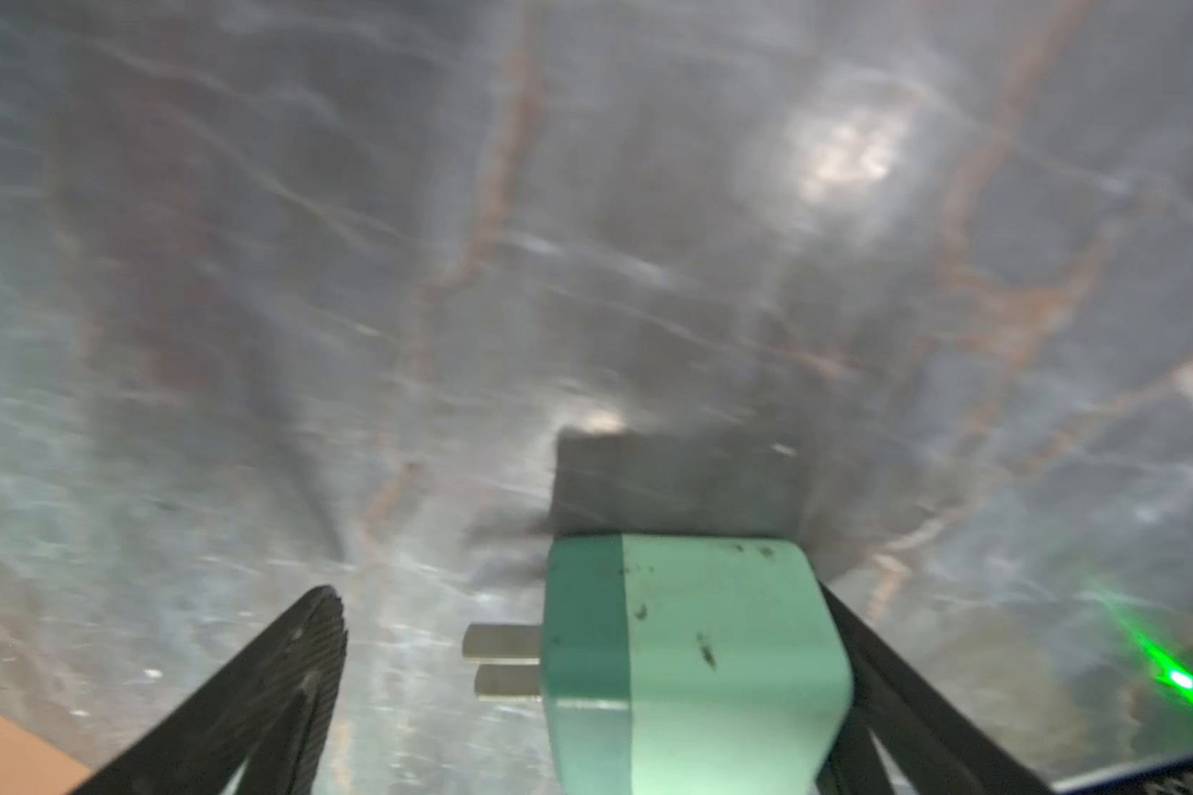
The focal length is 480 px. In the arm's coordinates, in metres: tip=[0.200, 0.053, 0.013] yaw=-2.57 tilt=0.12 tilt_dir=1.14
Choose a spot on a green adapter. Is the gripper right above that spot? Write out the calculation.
Green adapter: pixel (700, 651)
Where the gripper would land: (562, 627)
Offset right in the image ≈ 0.022 m
Offset up in the image ≈ 0.018 m (measured in the arm's xy plane; from this camera angle, the point appears below the landing spot)
Image right, in the arm's axes = (cos(yaw), sin(yaw)) = (cos(-2.57), sin(-2.57)) = (-0.841, -0.541)
Image up, in the arm's axes = (-sin(yaw), cos(yaw)) = (0.541, -0.841)
Move = offset right × image right + offset up × image up = 0.022 × (-0.841, -0.541) + 0.018 × (0.541, -0.841) = (-0.009, -0.027) m
Target = tip + move = (0.200, 0.053) + (-0.009, -0.027) = (0.191, 0.026) m
Distance to move = √((-0.009)² + (-0.027)²) = 0.028 m
Lined up (within 0.02 m)? 0.028 ≥ 0.02, so no
